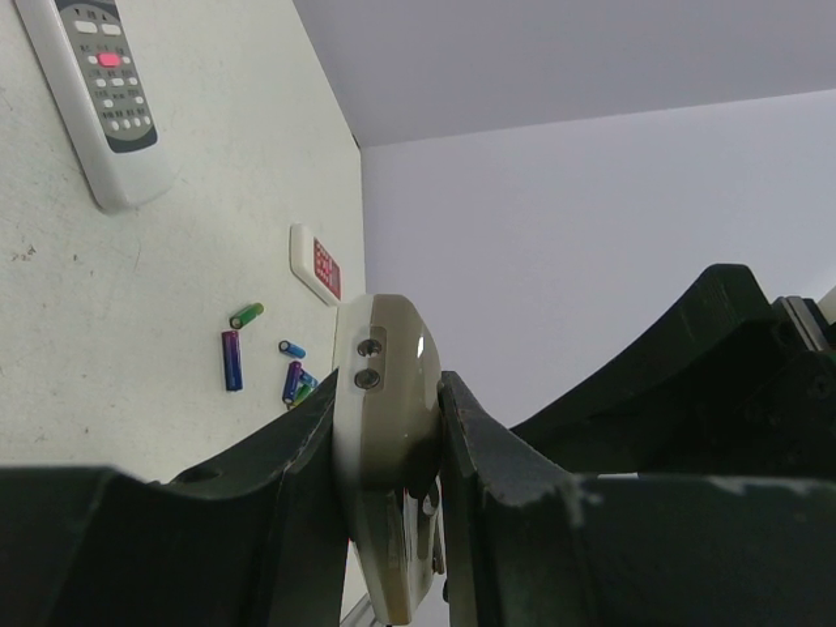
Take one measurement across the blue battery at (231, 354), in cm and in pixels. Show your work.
Physical size ≈ 4.3 cm
Opposite edges: (229, 330), (235, 390)
Size in pixels = sqrt((235 - 229)^2 + (390 - 330)^2) = 60 px
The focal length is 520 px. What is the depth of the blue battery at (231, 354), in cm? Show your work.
Depth = focal length * physical size / size in pixels = 520 * 4.3 / 60 = 37.3 cm
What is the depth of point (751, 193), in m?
0.81
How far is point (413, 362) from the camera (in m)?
0.11
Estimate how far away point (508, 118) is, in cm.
86.8
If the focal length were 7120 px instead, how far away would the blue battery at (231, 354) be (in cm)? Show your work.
Depth = focal length * physical size / size in pixels = 7120 * 4.3 / 60 = 510.3 cm
